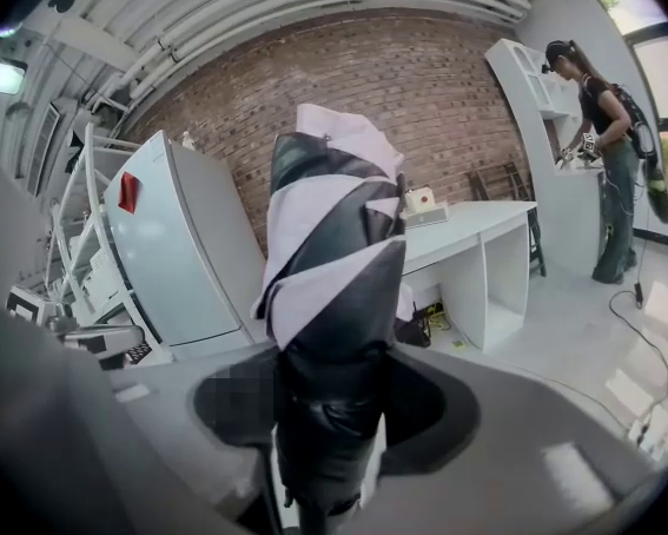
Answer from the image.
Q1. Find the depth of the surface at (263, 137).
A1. 36.1 inches

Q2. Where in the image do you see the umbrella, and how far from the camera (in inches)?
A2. (329, 259), 2.6 inches

